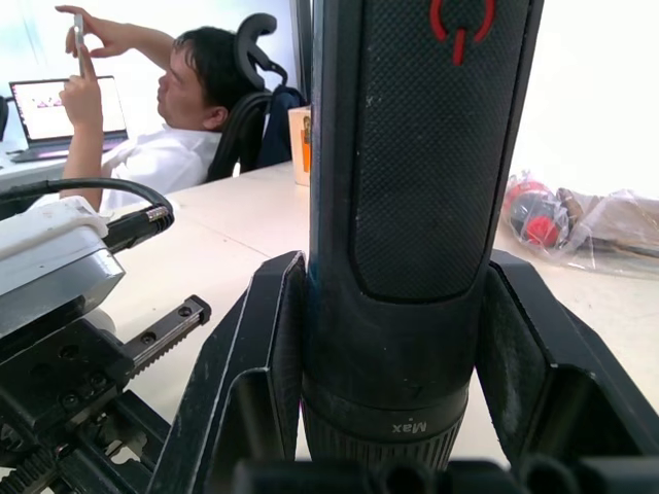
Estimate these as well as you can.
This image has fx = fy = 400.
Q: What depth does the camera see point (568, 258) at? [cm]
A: 40.6 centimeters.
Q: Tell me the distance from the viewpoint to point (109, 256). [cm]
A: 11.2 centimeters.
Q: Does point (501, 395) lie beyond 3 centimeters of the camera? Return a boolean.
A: True
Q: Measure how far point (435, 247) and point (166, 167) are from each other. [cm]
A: 86.4 centimeters.
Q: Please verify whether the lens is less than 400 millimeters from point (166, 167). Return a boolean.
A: False
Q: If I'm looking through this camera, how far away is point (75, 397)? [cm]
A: 12.3 centimeters.
